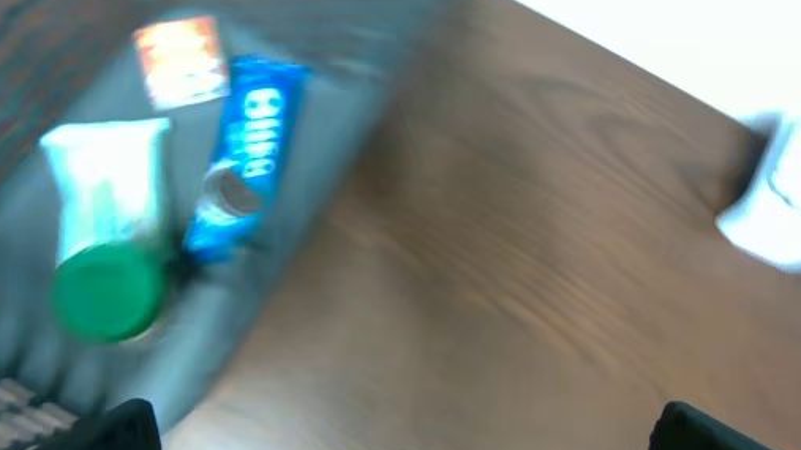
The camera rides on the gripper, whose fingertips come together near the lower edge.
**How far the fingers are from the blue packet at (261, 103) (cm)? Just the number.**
42.2

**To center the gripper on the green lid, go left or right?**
left

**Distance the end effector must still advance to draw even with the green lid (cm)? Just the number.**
22.4

